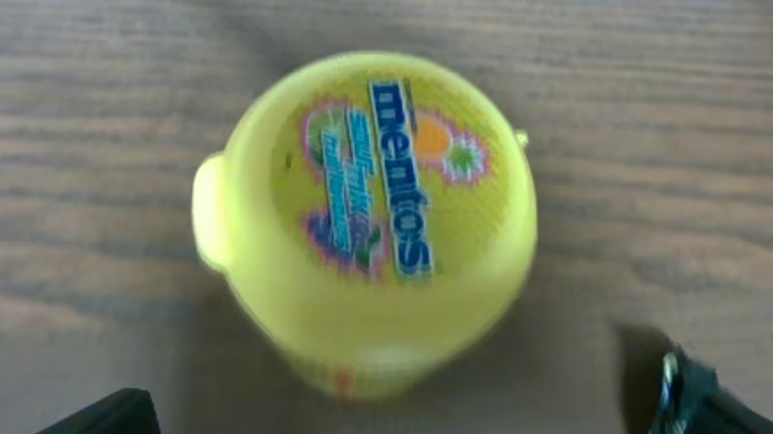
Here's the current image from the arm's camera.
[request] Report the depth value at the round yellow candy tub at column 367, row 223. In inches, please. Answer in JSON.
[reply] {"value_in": 3.5}
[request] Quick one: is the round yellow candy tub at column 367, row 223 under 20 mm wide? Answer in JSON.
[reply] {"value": false}
